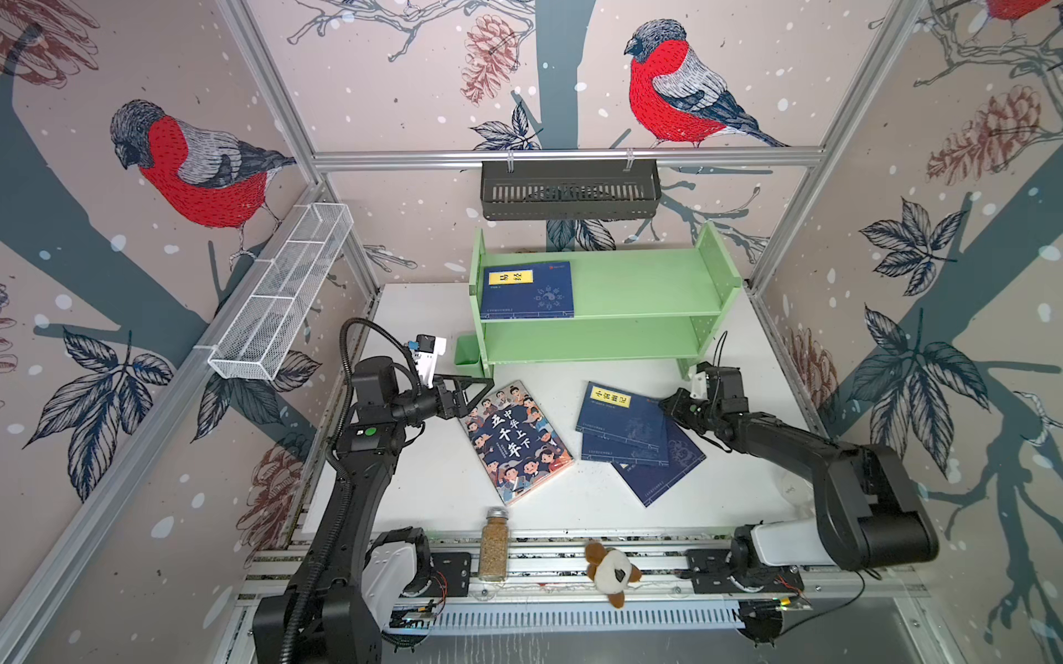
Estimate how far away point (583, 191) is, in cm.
107.6
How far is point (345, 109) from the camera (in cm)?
86.3
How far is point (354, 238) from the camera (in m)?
1.117
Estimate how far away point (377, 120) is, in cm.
89.3
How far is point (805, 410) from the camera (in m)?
0.992
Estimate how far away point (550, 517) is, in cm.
81.5
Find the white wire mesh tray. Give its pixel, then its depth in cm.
(279, 309), 76.3 cm
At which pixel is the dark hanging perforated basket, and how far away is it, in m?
(532, 189), 1.077 m
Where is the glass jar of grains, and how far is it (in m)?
(495, 540), 0.740 m
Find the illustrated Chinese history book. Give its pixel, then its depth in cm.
(521, 452), 87.0 cm
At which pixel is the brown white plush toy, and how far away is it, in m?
(605, 566), 0.725 m
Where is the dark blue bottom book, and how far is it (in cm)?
(649, 482), 84.5 cm
